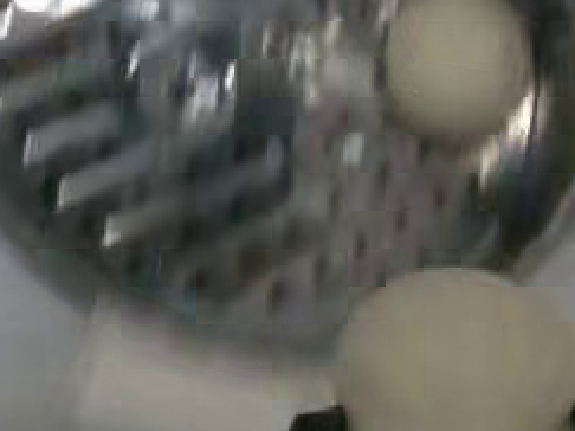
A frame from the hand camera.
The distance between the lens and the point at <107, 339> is 487 mm.
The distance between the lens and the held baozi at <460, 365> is 215 mm.
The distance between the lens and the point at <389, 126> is 385 mm.
